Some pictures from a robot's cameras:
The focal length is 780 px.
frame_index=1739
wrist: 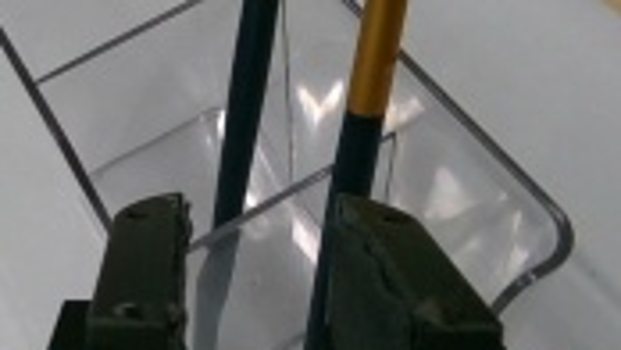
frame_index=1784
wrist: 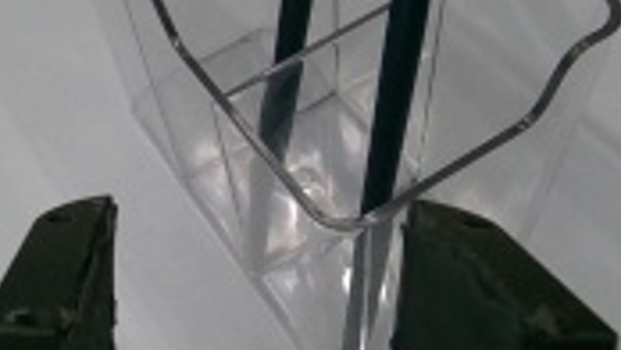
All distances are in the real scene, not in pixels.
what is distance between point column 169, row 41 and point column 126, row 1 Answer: Roughly 2.5 cm
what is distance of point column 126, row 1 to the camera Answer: Roughly 17.9 cm
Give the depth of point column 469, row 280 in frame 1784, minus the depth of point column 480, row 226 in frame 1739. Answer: -6.1 cm
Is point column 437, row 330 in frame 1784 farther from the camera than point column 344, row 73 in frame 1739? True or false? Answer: False
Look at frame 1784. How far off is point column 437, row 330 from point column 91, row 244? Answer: Roughly 4.1 cm
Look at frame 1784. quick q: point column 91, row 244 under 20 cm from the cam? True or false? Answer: True
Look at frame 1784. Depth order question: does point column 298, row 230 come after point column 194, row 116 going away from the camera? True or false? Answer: False
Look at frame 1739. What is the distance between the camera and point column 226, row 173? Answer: Roughly 18.0 cm
